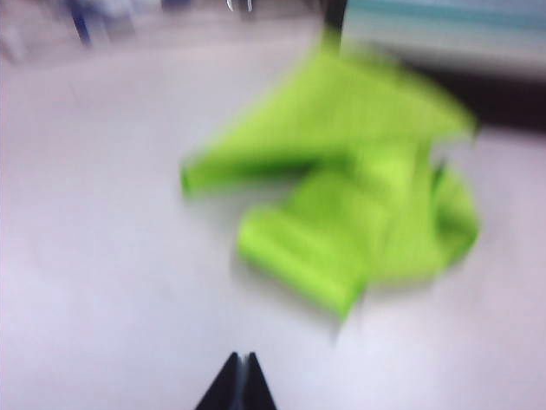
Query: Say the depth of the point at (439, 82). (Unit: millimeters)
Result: 350 mm
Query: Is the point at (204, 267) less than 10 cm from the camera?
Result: nope
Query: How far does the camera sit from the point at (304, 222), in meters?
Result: 0.256 m
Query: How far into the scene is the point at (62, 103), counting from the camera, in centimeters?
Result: 37.4 cm
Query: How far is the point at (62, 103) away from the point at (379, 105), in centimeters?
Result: 30.4 cm
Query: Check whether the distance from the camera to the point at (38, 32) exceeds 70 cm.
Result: nope
